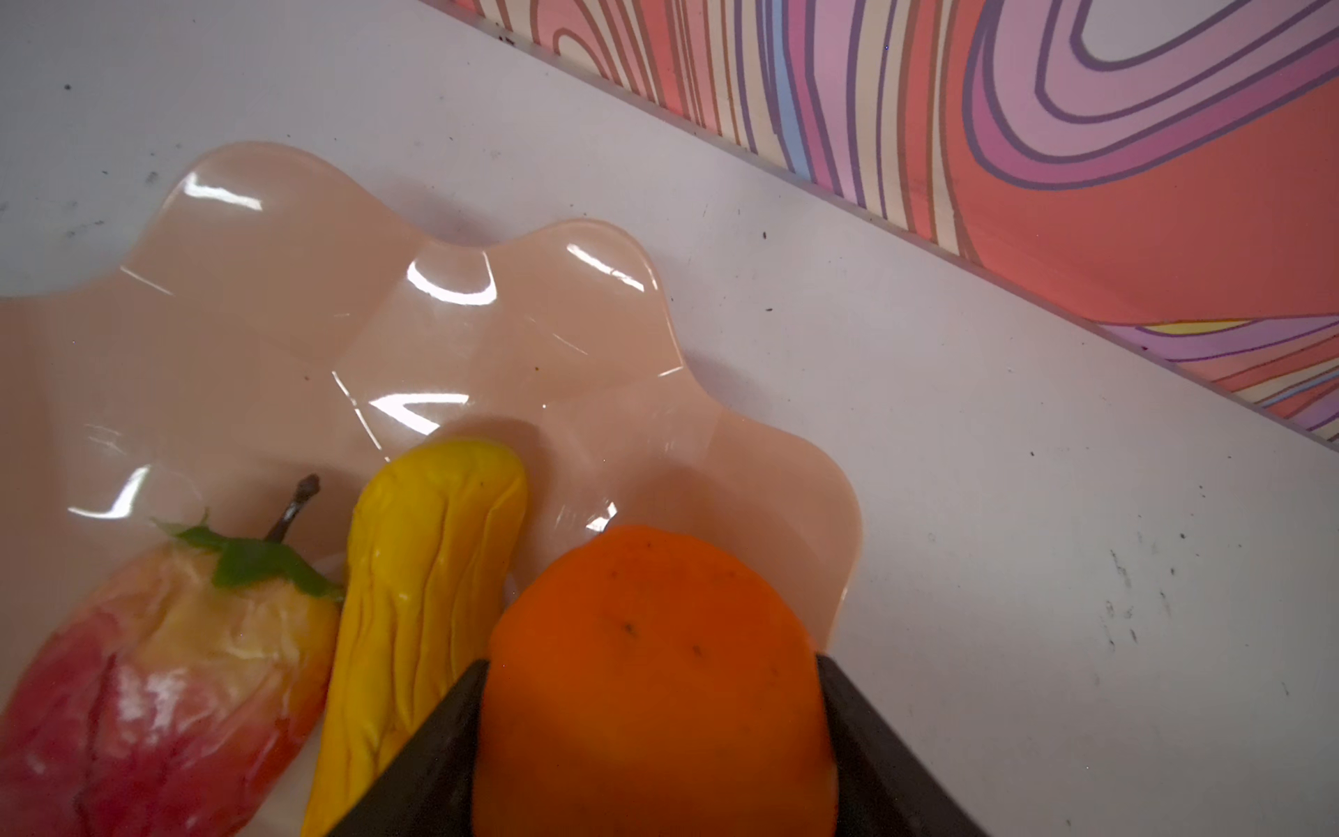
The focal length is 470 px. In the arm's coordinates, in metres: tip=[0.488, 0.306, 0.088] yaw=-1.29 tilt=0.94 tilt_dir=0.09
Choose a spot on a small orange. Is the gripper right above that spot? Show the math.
Small orange: at (653, 722)
Where the gripper would land: (638, 684)
Gap right in the image ≈ -0.004 m
Gap up in the image ≈ -0.004 m
Image right, in the arm's axes = (cos(yaw), sin(yaw)) = (cos(-1.29), sin(-1.29)) = (0.277, -0.961)
Image up, in the arm's axes = (-sin(yaw), cos(yaw)) = (0.961, 0.277)
Move = gap right · image right + gap up · image up = -0.004 · (0.277, -0.961) + (-0.004) · (0.961, 0.277) = (-0.005, 0.003) m
New position = tip + move = (0.488, 0.306) + (-0.005, 0.003) = (0.483, 0.309) m
Distance to move = √((-0.005)² + 0.003²) = 0.006 m
Lined up (within 0.02 m)? 0.006 < 0.02, so yes
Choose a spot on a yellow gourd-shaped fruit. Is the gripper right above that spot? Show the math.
Yellow gourd-shaped fruit: at (439, 510)
Where the gripper would land: (638, 684)
Gap right in the image ≈ -0.046 m
Gap up in the image ≈ 0.037 m
Image right, in the arm's axes = (cos(yaw), sin(yaw)) = (cos(-1.29), sin(-1.29)) = (0.277, -0.961)
Image up, in the arm's axes = (-sin(yaw), cos(yaw)) = (0.961, 0.277)
Move = gap right · image right + gap up · image up = -0.046 · (0.277, -0.961) + 0.037 · (0.961, 0.277) = (0.023, 0.054) m
New position = tip + move = (0.488, 0.306) + (0.023, 0.054) = (0.511, 0.360) m
Distance to move = √(0.023² + 0.054²) = 0.059 m
Lined up (within 0.02 m)? 0.059 ≥ 0.02, so no
